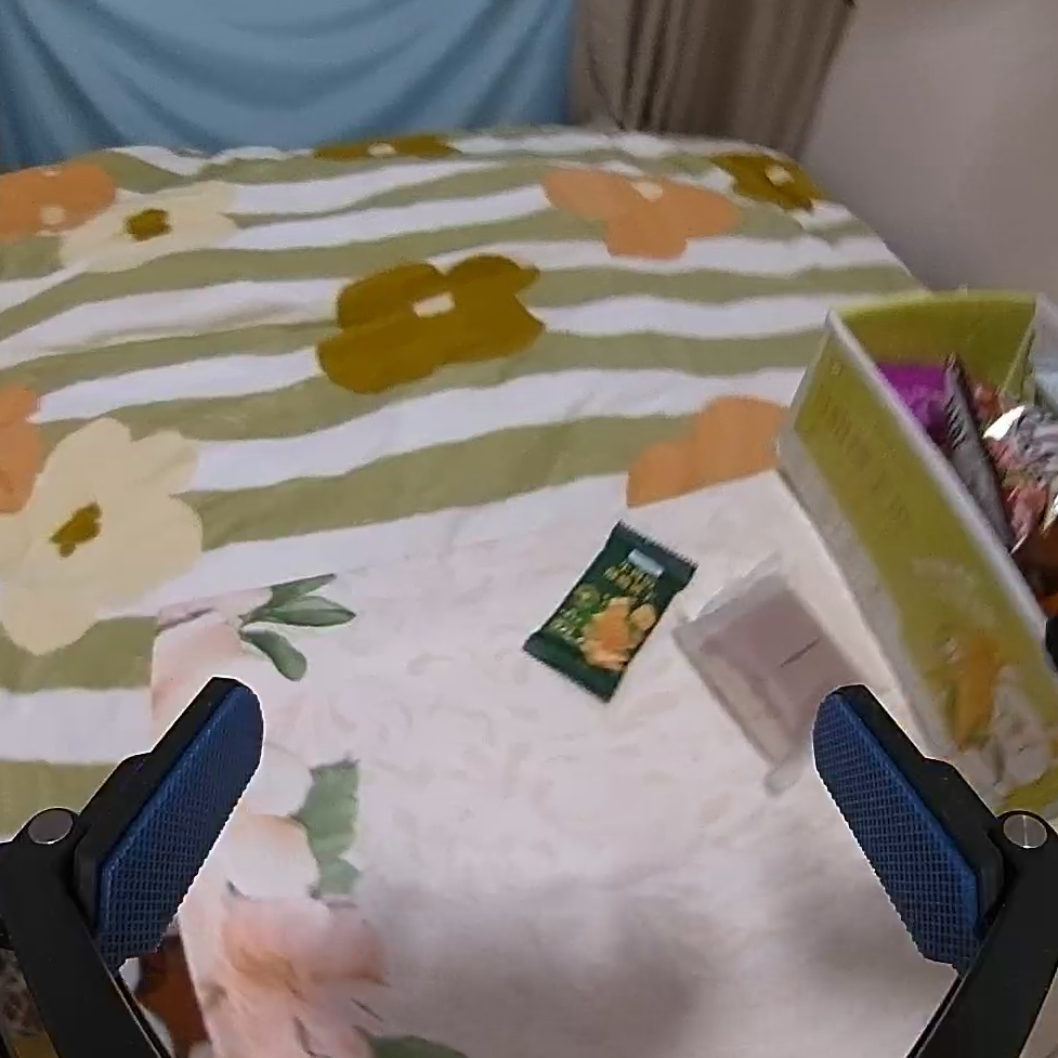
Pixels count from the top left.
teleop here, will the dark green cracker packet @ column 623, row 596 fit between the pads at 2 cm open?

no

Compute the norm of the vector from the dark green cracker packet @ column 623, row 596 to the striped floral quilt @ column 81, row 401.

Roughly 70.7 cm in a straight line.

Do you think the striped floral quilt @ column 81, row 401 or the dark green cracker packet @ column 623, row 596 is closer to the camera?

The dark green cracker packet is in front.

